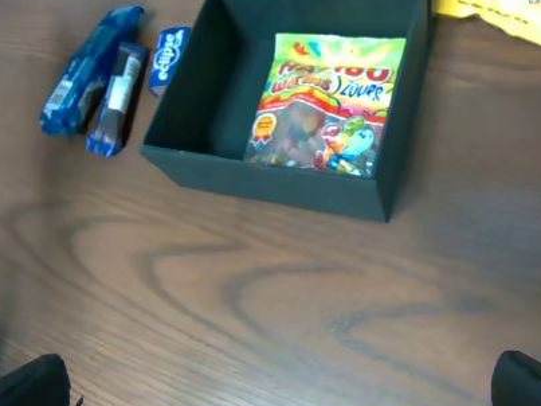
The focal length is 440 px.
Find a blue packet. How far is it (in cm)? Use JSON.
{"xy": [77, 93], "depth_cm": 48.0}
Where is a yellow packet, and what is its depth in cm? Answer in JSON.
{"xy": [524, 10], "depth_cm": 35.1}
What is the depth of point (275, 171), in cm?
31.6
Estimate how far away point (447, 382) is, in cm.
29.7
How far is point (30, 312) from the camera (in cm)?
43.6
